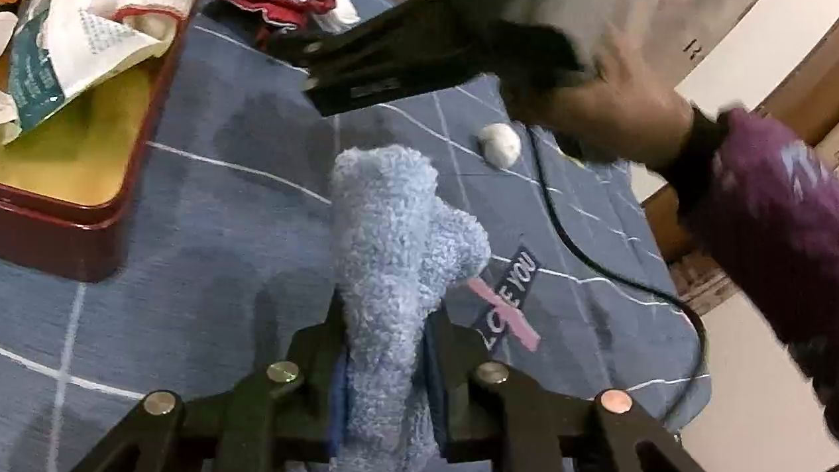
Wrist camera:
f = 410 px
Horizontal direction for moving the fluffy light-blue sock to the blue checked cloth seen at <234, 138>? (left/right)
left
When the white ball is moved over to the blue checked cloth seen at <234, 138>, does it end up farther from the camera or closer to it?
closer
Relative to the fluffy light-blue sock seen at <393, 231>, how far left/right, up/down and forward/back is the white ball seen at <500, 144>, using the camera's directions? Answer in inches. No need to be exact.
right by 4; up by 2; forward by 11
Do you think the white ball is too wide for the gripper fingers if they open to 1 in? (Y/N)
Y.
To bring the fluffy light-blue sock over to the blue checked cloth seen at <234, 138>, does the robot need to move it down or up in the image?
up
